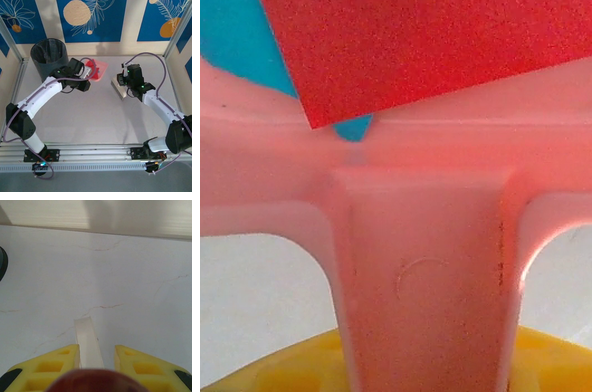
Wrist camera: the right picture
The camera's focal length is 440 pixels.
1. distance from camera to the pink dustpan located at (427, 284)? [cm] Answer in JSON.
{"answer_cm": 6.6}
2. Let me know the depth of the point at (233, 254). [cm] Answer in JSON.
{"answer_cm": 28.3}
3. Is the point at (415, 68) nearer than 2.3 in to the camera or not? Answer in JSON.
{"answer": false}
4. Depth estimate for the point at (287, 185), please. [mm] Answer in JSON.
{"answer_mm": 65}
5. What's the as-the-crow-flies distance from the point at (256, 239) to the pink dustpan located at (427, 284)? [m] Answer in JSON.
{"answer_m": 0.238}
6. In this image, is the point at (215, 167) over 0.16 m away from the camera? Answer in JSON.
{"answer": false}
